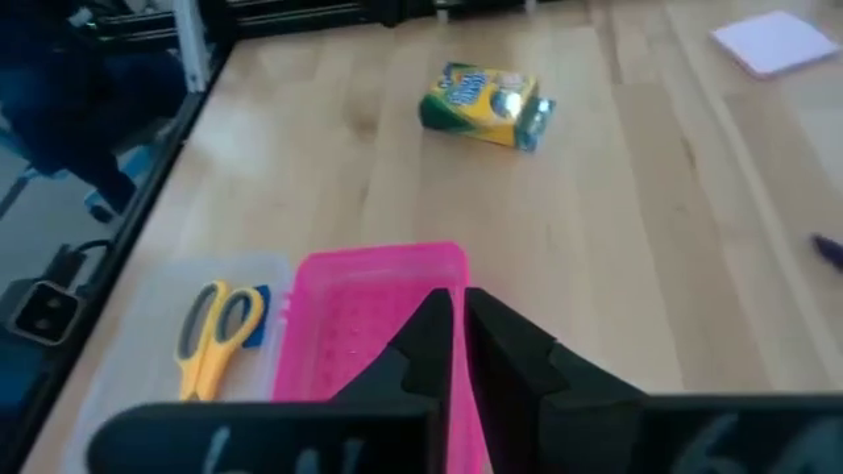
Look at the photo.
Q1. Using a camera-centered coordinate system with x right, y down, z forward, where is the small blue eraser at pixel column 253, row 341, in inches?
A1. (-5.1, 3.3, 13.2)

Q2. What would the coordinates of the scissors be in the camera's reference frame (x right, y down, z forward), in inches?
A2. (-6.5, 3.8, 12.7)

